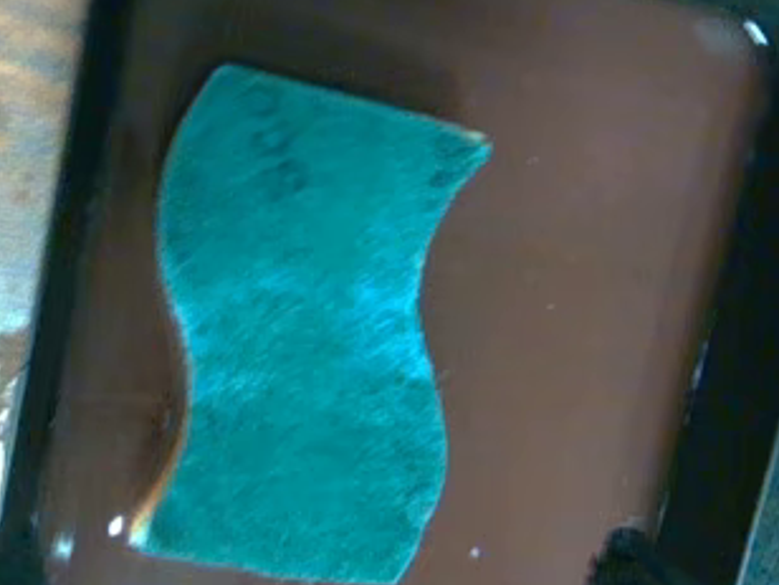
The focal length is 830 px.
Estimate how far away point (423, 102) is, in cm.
21.4
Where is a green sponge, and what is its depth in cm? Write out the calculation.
Position in the image: (317, 176)
Endpoints: (269, 573), (335, 91)
Size in the image = √((335 − 269)² + (573 − 91)²) = 486 px
Real size ≈ 11.5 cm
Distance from the camera = focal length × real size / size in the image = 830 × 11.5 / 486 = 19.6 cm
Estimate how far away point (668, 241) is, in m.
0.231
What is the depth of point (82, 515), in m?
0.209
